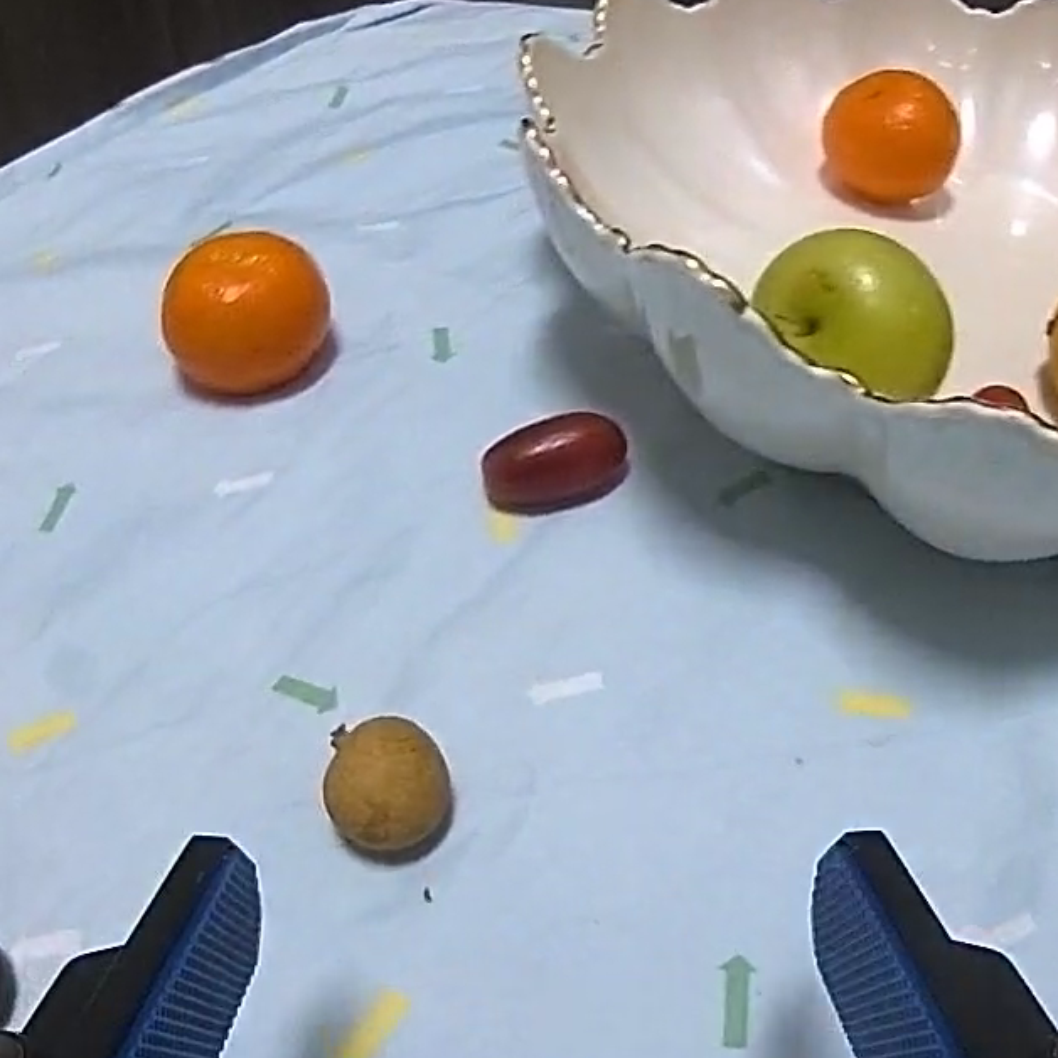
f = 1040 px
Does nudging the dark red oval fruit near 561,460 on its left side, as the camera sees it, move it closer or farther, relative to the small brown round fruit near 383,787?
farther
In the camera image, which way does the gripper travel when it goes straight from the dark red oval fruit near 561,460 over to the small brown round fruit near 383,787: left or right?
left
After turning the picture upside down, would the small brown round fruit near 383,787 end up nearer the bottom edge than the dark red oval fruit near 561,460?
no
